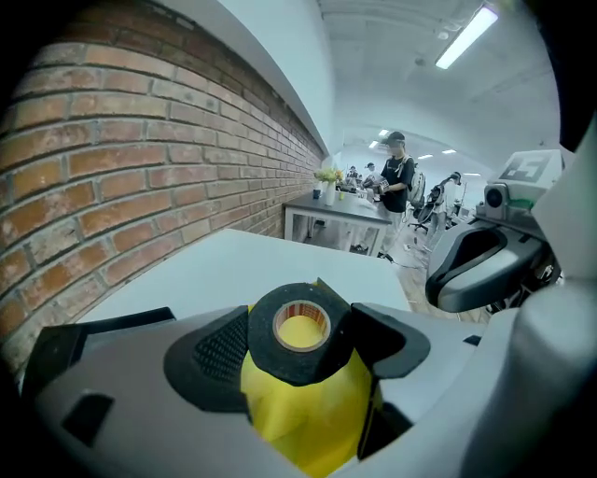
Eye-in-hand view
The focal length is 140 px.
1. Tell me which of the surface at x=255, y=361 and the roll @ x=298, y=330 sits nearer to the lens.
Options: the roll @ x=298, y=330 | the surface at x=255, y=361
the surface at x=255, y=361
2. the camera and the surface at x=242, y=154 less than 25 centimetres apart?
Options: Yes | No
No
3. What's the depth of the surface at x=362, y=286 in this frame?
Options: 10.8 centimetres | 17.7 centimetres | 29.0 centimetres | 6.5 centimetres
29.0 centimetres
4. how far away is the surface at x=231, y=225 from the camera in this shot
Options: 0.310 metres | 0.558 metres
0.558 metres
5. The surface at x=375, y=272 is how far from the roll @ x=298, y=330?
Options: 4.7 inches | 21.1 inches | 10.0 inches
10.0 inches
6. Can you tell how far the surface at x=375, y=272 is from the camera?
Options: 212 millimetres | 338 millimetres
338 millimetres
